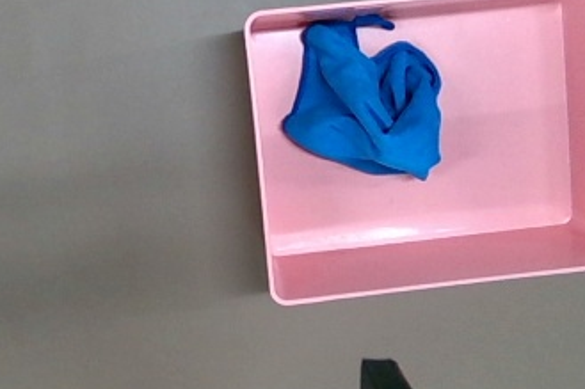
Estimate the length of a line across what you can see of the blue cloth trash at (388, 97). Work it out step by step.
Physical size ≈ 12.7 cm
Edges: (299, 78), (438, 108)
Size in the image = √((438 − 299)² + (108 − 78)²) = 142 px
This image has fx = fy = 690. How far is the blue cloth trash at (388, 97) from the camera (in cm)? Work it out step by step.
Depth = focal length × physical size / size in the image = 690 × 12.7 / 142 = 61.7 cm
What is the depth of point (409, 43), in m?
0.638
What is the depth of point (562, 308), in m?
0.677
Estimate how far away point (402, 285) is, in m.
0.582
